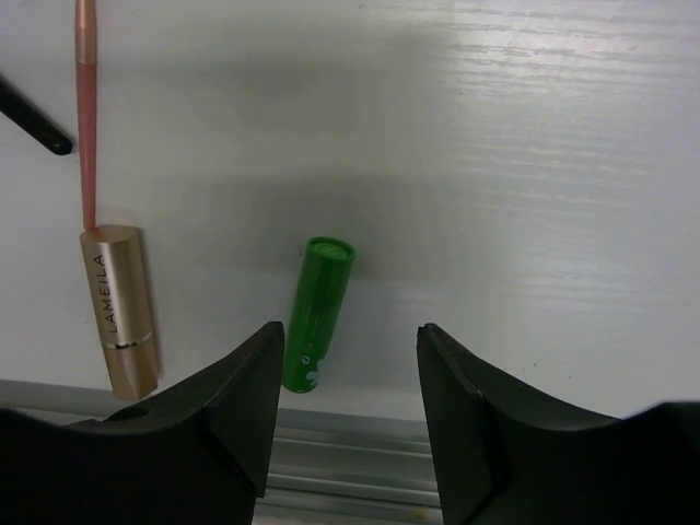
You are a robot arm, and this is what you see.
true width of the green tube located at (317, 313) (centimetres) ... 1.9
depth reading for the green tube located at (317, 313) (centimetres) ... 17.2
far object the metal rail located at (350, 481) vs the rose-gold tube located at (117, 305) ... metal rail
